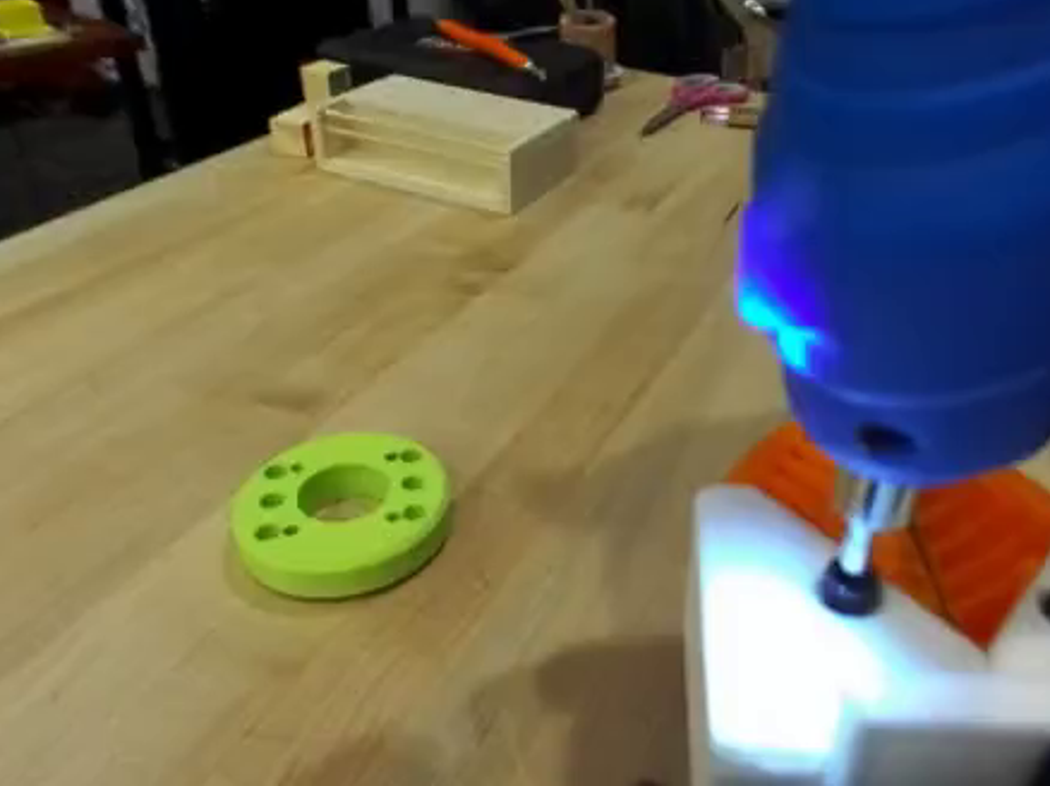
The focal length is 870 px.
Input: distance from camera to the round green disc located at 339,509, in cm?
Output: approximately 38.8 cm
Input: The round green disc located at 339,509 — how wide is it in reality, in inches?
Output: approximately 3.4 in
